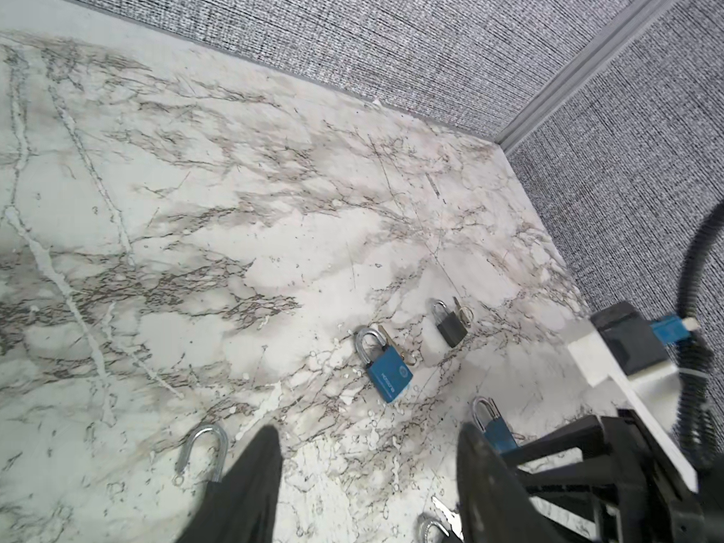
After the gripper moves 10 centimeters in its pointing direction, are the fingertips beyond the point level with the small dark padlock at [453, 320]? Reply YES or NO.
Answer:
NO
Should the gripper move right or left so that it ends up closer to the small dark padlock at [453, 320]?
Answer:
right
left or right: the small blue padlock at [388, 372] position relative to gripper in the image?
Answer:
right
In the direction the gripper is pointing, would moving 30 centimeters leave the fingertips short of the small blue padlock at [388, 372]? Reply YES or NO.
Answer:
NO
